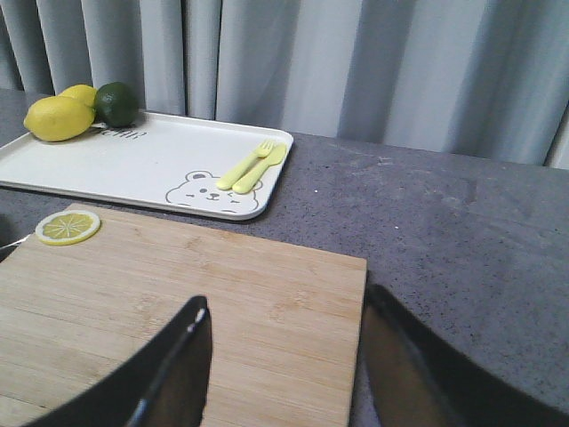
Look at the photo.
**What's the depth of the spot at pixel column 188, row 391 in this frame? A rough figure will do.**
It's 86 millimeters away.

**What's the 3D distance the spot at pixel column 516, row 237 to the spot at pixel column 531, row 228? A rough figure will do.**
The distance is about 36 millimeters.

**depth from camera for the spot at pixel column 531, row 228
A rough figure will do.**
About 533 millimeters.

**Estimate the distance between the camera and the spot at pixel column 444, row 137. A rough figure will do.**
Estimated at 720 millimeters.

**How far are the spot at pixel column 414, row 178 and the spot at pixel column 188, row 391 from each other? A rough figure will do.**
It comes to 585 millimeters.

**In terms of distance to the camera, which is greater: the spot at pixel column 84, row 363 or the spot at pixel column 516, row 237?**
Farther: the spot at pixel column 516, row 237

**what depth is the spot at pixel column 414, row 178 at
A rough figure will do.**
629 millimeters from the camera.

